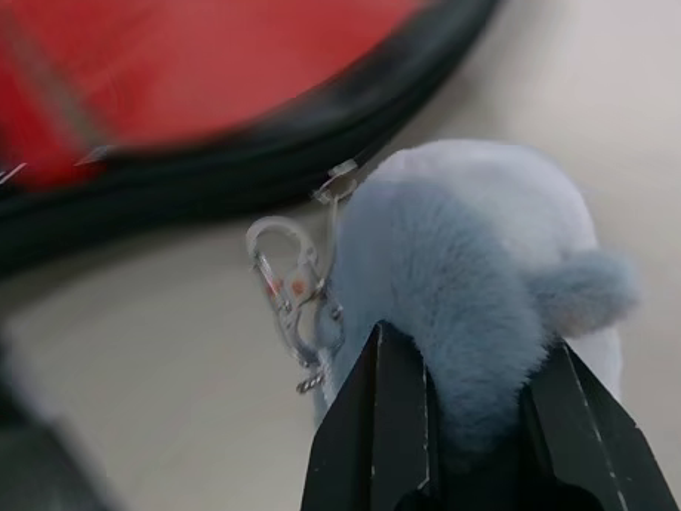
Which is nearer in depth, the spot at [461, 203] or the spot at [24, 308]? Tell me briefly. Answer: The spot at [461, 203] is closer.
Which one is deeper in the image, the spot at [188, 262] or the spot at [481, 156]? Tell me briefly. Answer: I think the spot at [188, 262].
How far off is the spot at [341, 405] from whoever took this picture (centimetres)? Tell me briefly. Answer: The spot at [341, 405] sits about 6.9 centimeters away.
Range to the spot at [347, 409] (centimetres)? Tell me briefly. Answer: Close to 6.8 centimeters.
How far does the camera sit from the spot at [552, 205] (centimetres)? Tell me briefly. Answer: The camera is 8.2 centimeters from the spot at [552, 205].
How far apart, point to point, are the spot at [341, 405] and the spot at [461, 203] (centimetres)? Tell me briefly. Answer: The distance is about 3.1 centimeters.
